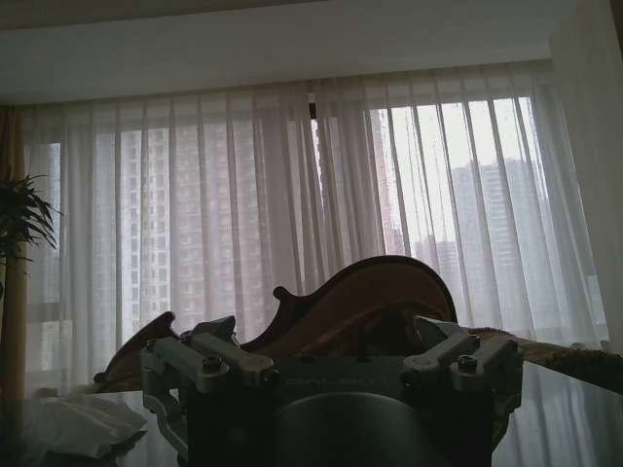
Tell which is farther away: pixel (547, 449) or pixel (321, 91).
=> pixel (321, 91)
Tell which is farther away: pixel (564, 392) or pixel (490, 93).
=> pixel (490, 93)
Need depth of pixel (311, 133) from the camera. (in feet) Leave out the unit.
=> 8.2
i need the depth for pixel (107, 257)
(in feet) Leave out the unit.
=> 7.8
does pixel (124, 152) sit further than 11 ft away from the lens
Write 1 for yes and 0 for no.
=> 0
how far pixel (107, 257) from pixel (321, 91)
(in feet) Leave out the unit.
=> 5.8
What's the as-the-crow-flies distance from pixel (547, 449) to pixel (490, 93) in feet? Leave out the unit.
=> 8.8
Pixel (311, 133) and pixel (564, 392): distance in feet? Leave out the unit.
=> 7.5
